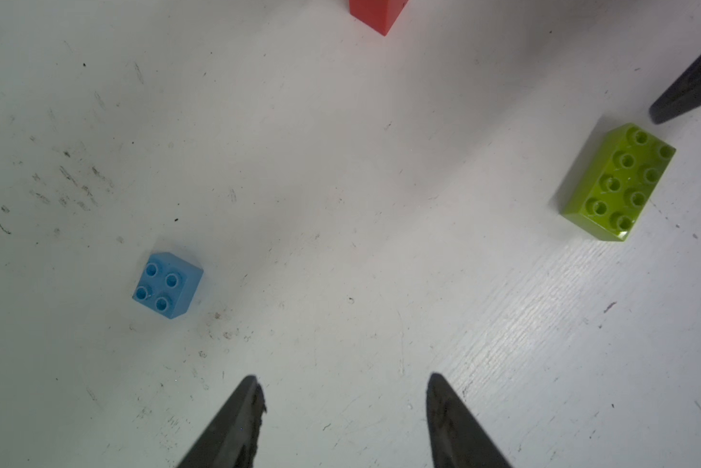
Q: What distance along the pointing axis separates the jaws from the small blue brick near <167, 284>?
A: 10.8 cm
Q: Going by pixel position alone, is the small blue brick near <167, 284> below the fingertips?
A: no
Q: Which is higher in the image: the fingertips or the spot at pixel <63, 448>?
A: the fingertips
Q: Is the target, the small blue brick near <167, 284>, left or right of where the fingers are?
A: left
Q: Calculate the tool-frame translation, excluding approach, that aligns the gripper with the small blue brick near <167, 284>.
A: left 11.9 cm and down 5.2 cm
